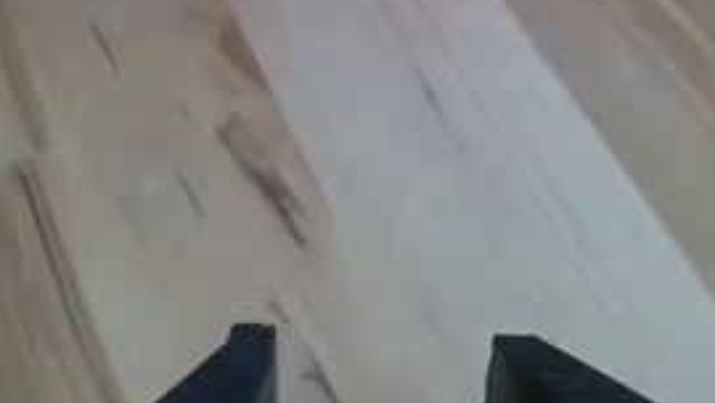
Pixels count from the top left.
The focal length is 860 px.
Could you estimate how far point [711, 234] is from the camera (m)?
0.130 metres
Give the 3D distance separating point [666, 216] and point [6, 234]. I need it in m.
0.118 metres
Is point [6, 234] nearer the camera than point [266, 380], or is it the reverse?
point [266, 380]
Distance from camera to point [353, 112]: does it exceed 0.08 metres?
yes
